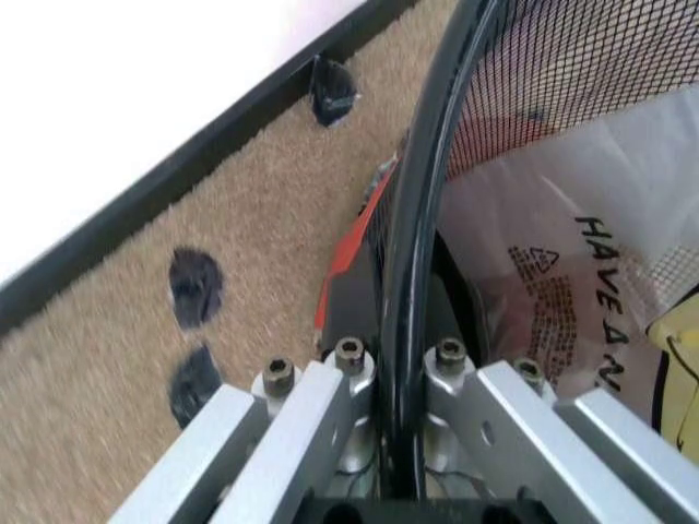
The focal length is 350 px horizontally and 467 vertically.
<question>Does point (59,236) appear closer to the camera than point (214,245) in this picture? Answer yes or no.</question>
<answer>yes</answer>
<question>Point (108,448) vs point (22,228): is the first one nearer the camera? Answer yes or no.</question>
<answer>no</answer>
<question>Depth to point (150,415), please. Answer in millimeters. Digits only.</question>
<answer>328</answer>
